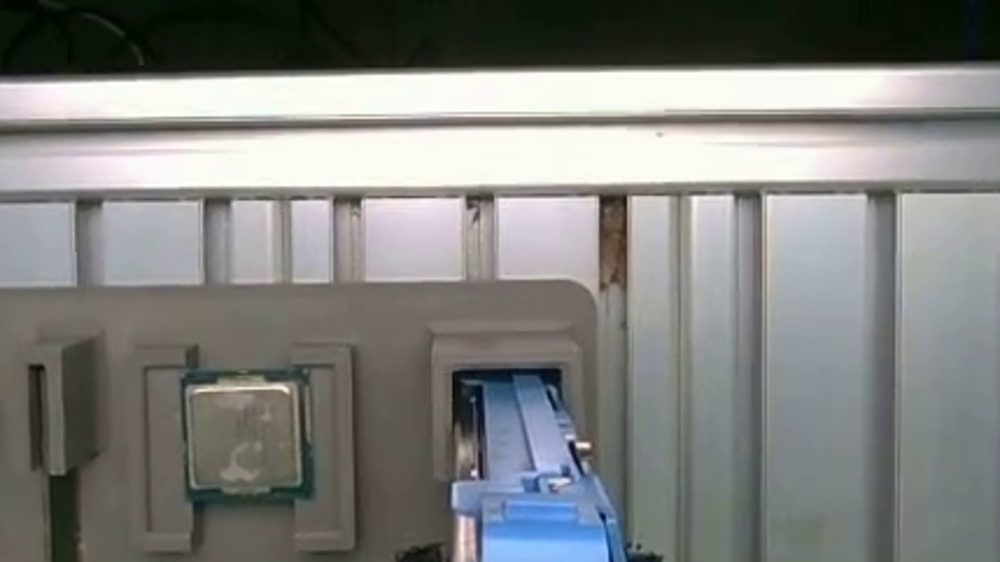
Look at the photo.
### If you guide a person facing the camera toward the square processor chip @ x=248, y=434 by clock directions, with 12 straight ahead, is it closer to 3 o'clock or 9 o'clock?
3 o'clock.

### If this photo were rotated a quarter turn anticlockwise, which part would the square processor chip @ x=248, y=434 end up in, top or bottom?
Bottom.

